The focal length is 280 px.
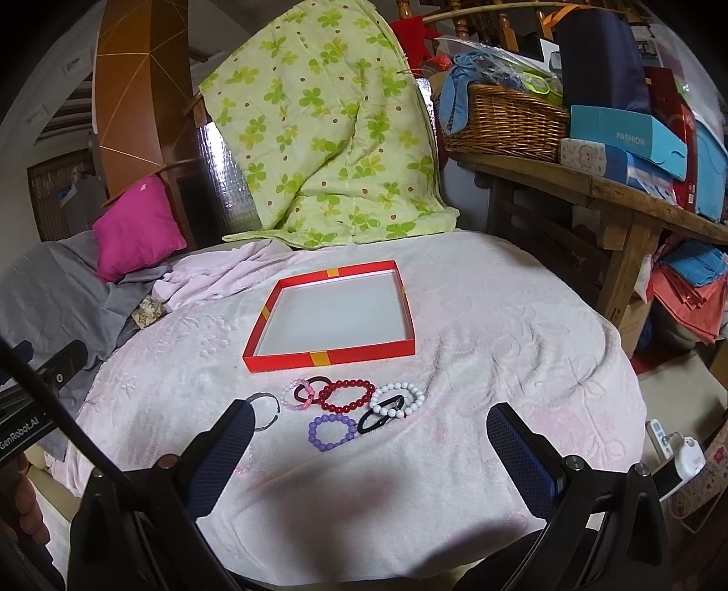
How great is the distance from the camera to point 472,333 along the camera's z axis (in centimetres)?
43.0

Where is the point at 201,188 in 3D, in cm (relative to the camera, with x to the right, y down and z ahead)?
(-76.5, -60.4, 100.7)

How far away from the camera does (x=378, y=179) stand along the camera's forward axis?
36.89 inches

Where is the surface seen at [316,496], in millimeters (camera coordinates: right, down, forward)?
(-55, 187, 251)

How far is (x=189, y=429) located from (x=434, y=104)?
1.210 meters

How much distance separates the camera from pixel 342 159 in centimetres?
95.4

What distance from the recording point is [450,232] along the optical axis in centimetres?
82.6

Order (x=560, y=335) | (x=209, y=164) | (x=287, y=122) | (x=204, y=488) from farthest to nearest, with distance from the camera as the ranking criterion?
(x=209, y=164) → (x=287, y=122) → (x=560, y=335) → (x=204, y=488)

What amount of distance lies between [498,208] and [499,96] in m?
0.624

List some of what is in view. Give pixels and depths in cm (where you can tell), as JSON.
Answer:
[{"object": "black hair tie", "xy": [380, 416]}, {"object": "wicker basket", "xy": [504, 122], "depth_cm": 56.4}, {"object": "dark red bead bracelet", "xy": [346, 395]}, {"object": "silver bangle", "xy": [268, 411]}, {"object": "white bead bracelet", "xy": [396, 399]}, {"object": "purple bead bracelet", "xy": [331, 431]}]

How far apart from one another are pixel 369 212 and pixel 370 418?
79.0 centimetres

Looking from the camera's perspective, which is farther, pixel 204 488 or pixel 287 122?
pixel 287 122

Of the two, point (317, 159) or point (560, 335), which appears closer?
point (560, 335)

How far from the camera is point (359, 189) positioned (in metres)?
0.929

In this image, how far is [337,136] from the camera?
34.82 inches

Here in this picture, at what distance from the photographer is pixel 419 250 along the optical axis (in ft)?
2.398

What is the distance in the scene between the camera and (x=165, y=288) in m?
0.715

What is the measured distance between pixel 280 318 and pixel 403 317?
0.240 meters
